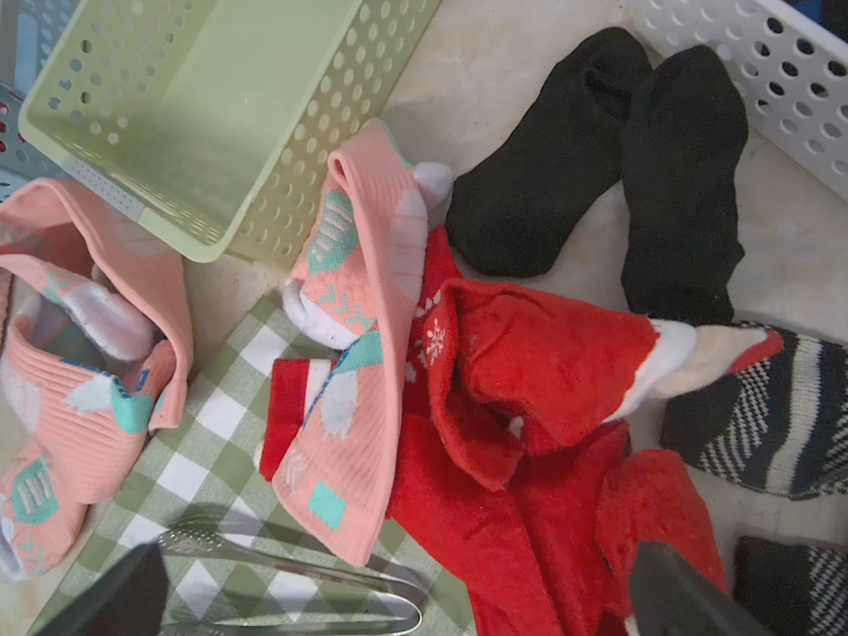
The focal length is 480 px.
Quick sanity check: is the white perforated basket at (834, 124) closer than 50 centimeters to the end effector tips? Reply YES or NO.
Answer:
YES
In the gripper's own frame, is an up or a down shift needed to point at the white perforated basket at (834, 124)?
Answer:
up
